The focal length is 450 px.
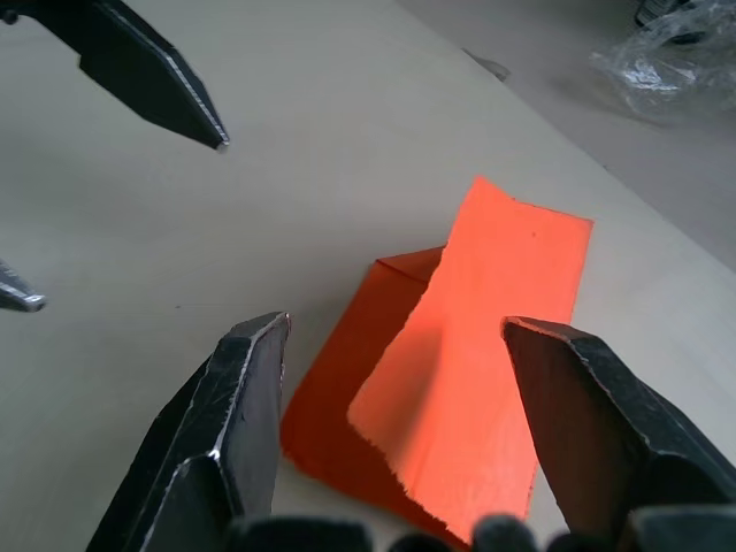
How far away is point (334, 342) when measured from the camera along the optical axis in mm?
142

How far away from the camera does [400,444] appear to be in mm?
97

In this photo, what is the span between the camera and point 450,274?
11.8 centimetres

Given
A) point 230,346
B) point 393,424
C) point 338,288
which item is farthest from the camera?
point 338,288

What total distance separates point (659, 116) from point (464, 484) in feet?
0.866

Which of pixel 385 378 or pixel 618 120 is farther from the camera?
pixel 618 120

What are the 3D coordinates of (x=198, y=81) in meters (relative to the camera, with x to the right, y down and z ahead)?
(-0.055, -0.061, 0.143)

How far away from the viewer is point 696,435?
0.060 meters

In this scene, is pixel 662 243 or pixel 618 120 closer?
pixel 662 243

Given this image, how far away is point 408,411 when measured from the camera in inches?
3.93

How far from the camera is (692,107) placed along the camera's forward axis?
264 mm

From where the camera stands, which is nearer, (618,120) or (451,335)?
(451,335)

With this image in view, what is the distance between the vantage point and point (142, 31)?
0.129 m

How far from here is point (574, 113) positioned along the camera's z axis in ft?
0.828

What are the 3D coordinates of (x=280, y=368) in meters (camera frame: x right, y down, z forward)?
(-0.019, 0.021, 0.098)

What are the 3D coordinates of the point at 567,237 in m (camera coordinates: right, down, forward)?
(0.071, -0.013, 0.160)

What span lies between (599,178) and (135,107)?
20.3 cm

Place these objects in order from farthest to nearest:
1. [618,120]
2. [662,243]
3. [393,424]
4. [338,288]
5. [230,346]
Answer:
[618,120], [662,243], [338,288], [393,424], [230,346]

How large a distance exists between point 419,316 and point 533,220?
0.067 m

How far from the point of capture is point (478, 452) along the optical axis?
0.108m

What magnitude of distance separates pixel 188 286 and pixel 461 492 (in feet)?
0.331

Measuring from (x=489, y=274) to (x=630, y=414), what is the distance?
69 millimetres

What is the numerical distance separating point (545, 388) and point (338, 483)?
0.191 ft
